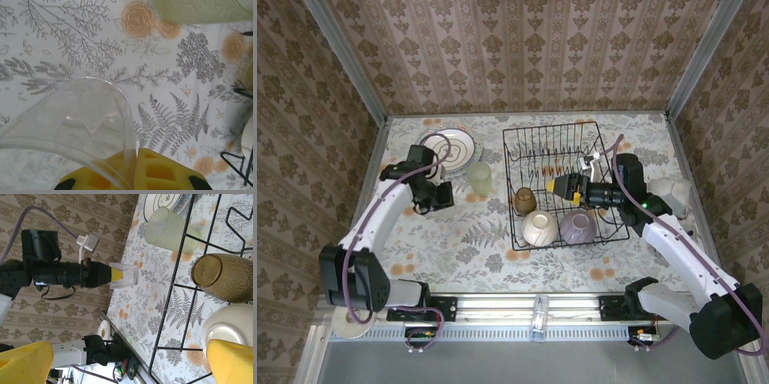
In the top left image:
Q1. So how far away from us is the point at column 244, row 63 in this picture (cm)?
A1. I'd say 25.7 cm.

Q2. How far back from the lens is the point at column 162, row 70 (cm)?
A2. It's 22.3 cm away.

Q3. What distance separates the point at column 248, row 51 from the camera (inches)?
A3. It's roughly 10.0 in from the lens.

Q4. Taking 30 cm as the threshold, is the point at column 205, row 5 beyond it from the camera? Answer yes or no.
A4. No.

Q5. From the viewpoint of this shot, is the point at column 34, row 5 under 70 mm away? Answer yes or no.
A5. No.

